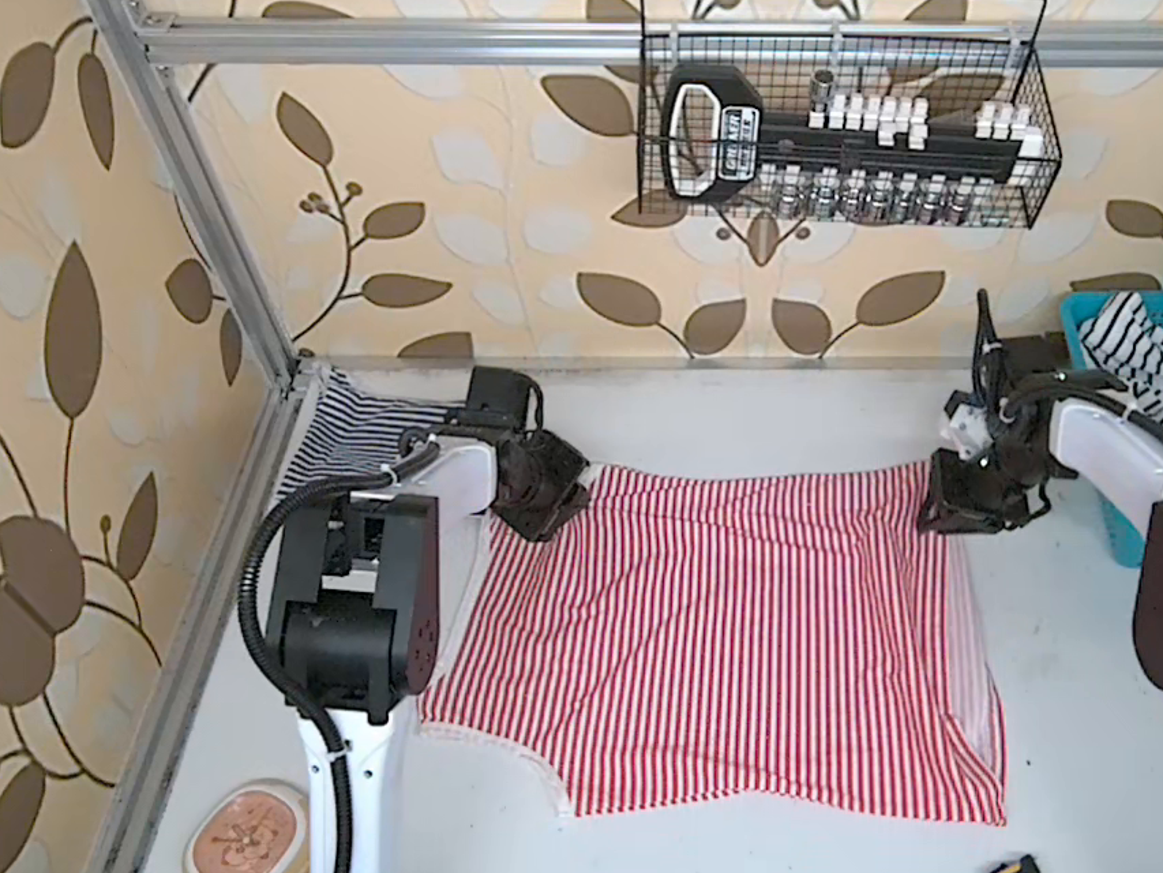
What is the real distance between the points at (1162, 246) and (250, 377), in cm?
108.0
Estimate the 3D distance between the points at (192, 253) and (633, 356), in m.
0.505
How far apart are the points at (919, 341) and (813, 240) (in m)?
0.200
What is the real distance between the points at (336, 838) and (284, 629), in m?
0.136
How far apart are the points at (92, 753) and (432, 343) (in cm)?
57.9
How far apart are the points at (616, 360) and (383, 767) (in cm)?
71.4
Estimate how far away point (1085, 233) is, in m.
1.121
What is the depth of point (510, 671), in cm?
97.0
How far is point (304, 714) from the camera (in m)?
0.623
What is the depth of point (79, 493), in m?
0.871
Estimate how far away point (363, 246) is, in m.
1.137
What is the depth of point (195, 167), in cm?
103.2
